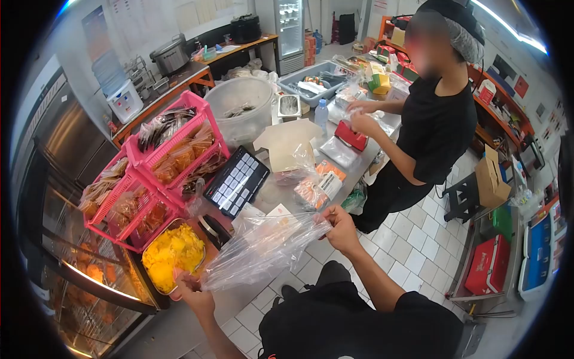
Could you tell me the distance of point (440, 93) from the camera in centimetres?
39.4

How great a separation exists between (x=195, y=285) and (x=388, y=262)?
1442 mm

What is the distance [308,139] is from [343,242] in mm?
492

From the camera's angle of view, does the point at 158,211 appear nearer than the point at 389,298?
No

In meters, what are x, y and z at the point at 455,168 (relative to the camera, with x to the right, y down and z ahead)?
(2.227, -0.100, 1.759)

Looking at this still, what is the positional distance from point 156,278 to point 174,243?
180 mm

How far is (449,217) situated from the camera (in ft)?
4.561

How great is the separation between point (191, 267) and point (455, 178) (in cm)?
283.3

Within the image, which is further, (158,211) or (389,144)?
(158,211)

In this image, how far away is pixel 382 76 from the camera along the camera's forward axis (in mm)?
1017

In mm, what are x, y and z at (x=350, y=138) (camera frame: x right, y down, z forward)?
(267, -171, 802)

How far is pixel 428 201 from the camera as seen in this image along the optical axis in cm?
153.7

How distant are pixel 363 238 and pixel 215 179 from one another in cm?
128.9

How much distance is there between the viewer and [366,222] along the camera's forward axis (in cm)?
122.9

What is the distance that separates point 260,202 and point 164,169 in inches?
15.01

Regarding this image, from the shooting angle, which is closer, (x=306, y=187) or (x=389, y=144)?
(x=389, y=144)

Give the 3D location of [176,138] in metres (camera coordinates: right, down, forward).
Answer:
(-0.338, -0.110, 0.459)

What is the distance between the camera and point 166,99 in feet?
4.408

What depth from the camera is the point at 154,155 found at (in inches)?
16.44

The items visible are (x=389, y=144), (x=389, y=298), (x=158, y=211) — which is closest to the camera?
(x=389, y=298)

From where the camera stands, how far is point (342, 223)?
0.389 metres

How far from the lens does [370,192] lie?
1.110m

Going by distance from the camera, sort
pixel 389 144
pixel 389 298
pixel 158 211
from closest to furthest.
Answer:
pixel 389 298 < pixel 389 144 < pixel 158 211
